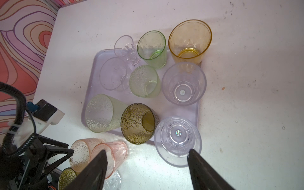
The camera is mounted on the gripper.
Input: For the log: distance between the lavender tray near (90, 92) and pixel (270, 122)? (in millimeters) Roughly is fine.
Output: Straight line: 513 millimeters.
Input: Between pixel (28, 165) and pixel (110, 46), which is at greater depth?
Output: Pixel (110, 46) lies farther out.
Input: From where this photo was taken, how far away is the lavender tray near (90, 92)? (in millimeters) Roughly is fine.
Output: 407 millimeters.
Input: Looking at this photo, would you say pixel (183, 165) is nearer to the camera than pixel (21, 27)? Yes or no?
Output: yes
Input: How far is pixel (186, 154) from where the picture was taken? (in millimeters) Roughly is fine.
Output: Estimated at 219 millimeters.
